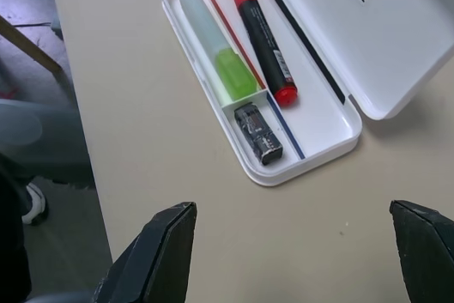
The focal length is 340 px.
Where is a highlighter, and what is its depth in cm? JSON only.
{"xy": [212, 45], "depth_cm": 26.1}
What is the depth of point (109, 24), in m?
0.278
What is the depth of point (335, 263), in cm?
21.5
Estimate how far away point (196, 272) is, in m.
0.213
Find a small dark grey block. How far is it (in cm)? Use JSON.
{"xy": [258, 134], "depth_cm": 23.4}
